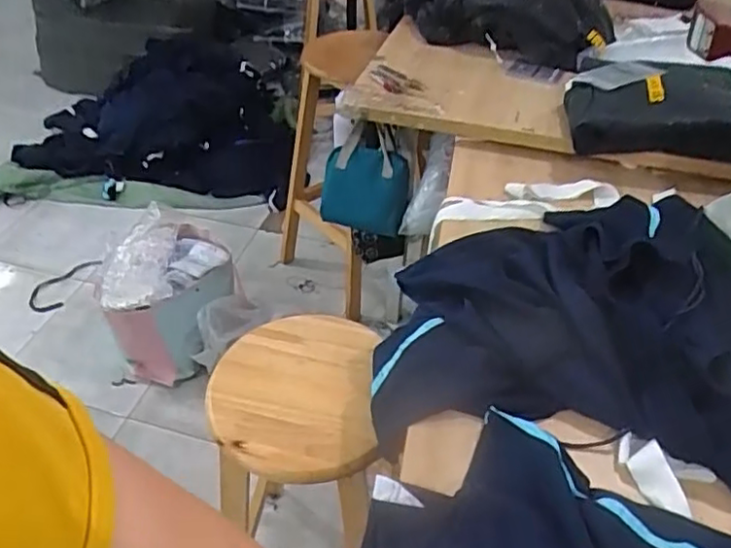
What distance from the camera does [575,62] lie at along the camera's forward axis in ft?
4.089

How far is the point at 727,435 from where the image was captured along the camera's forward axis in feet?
2.216

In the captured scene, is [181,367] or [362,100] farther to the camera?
[181,367]

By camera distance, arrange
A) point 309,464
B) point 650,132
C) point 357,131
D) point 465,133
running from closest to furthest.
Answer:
point 309,464 < point 650,132 < point 465,133 < point 357,131

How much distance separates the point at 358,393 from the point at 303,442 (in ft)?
0.339

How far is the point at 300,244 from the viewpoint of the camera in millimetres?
2109

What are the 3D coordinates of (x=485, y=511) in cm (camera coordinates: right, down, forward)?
(11.4, 22.6, 62.0)

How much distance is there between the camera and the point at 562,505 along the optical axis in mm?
620

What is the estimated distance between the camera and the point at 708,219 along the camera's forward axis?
873 mm

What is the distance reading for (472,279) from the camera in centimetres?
84.8

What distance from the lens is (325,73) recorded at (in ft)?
5.259

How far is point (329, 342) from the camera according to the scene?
3.364 ft

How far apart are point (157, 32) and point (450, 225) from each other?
1.896m

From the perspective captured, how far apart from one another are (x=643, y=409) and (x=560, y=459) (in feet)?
0.396

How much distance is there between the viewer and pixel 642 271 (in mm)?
759

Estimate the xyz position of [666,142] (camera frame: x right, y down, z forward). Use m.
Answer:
(0.475, -0.208, 1.035)

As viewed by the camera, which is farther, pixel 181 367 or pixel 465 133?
pixel 181 367

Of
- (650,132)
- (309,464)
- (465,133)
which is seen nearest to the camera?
(309,464)

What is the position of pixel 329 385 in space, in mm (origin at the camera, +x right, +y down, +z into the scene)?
(-54, 163, 952)

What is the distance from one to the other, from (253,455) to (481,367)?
0.333m

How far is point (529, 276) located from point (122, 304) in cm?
107.2

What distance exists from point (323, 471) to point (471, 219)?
1.456 ft
